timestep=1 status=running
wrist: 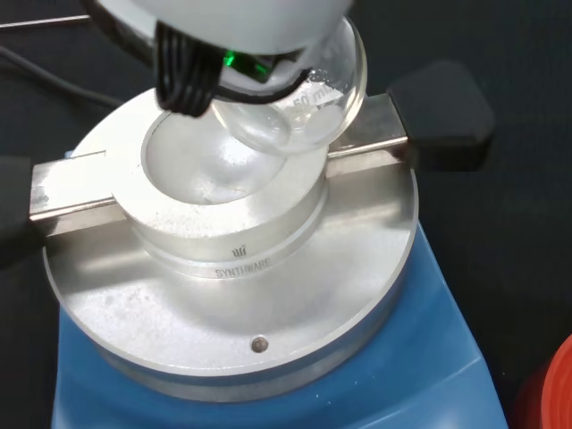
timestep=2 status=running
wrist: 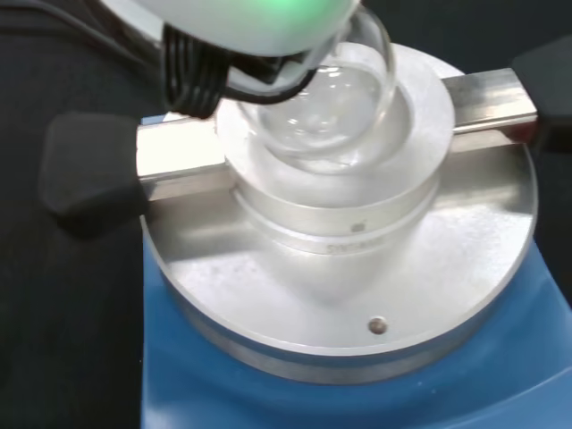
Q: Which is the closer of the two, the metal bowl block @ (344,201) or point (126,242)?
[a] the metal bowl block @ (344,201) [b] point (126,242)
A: a
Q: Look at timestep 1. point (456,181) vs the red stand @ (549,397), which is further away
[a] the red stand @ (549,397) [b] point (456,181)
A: b
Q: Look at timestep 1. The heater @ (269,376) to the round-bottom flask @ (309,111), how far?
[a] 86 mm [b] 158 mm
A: a
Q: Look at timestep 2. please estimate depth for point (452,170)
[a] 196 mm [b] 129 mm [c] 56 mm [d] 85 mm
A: a
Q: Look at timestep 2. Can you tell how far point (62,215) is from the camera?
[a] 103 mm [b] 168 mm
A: b
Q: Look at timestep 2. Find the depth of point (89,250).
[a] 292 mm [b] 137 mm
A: a
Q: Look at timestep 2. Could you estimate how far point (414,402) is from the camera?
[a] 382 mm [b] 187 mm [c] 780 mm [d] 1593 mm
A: b
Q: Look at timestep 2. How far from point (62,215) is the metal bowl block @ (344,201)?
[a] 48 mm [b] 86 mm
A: b
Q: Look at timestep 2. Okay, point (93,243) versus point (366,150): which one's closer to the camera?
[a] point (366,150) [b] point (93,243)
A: a
